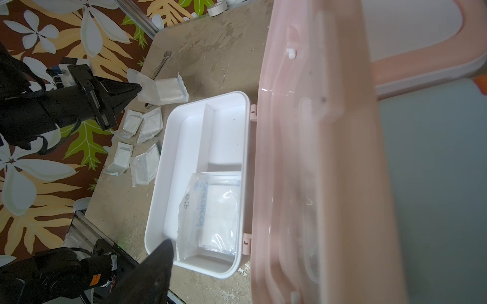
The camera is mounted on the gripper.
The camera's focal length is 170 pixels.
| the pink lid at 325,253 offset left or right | 3.0 centimetres to the right |
